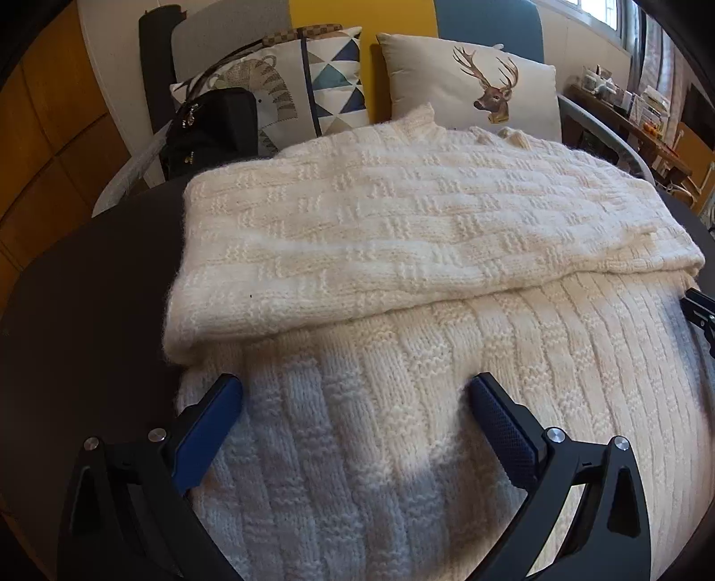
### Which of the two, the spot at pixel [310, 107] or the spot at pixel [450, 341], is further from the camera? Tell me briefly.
That's the spot at pixel [310, 107].

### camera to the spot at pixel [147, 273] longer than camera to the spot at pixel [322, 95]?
no

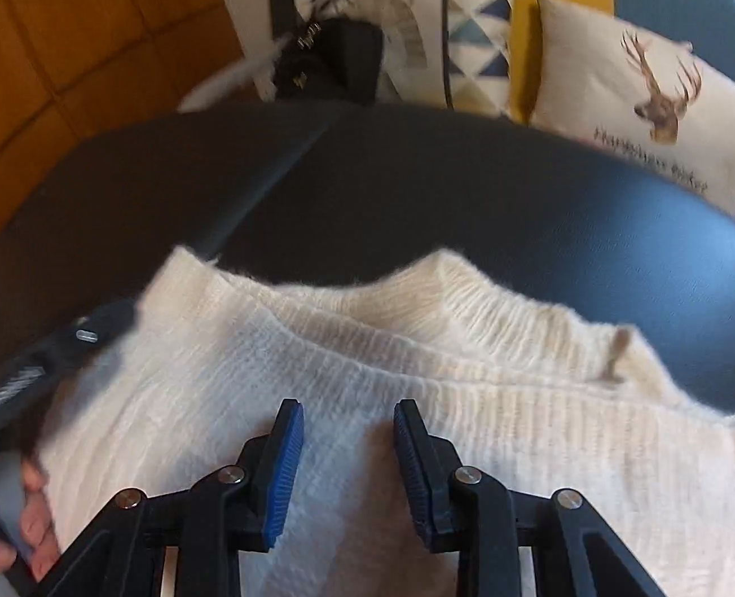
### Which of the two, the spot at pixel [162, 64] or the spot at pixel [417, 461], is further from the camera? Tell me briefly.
That's the spot at pixel [162, 64].

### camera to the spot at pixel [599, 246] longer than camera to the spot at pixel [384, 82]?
no

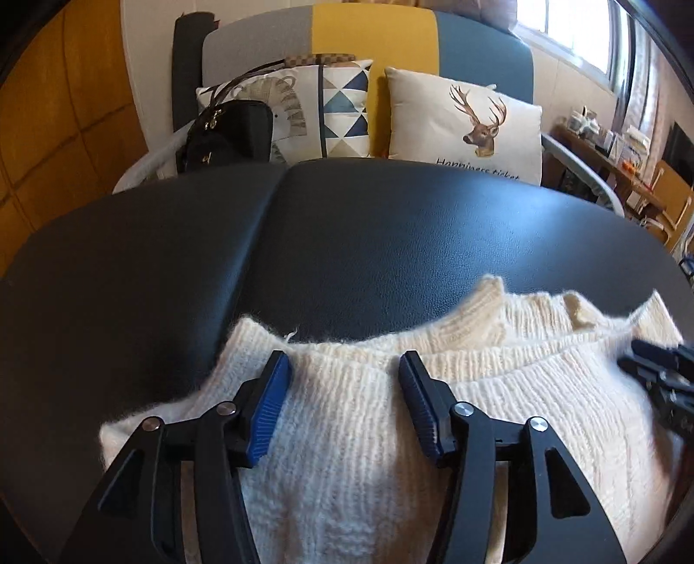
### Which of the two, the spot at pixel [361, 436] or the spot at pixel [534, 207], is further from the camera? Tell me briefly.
That's the spot at pixel [534, 207].

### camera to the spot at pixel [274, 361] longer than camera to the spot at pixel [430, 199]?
no

